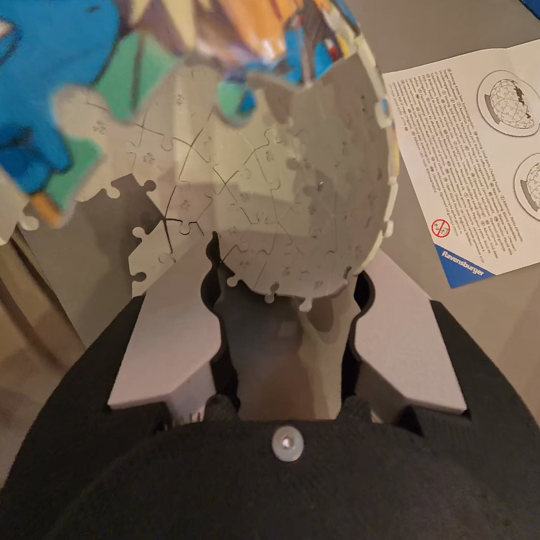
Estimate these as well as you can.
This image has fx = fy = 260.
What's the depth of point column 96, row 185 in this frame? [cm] 14.5 cm.
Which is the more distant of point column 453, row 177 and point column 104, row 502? Point column 453, row 177.
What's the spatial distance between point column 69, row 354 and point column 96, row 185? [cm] 11.9 cm.
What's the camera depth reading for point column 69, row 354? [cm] 18.9 cm.
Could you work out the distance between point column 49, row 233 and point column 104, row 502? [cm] 15.5 cm.
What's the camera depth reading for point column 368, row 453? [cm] 4.8 cm.
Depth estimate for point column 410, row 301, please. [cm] 8.6 cm.
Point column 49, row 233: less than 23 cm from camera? Yes.
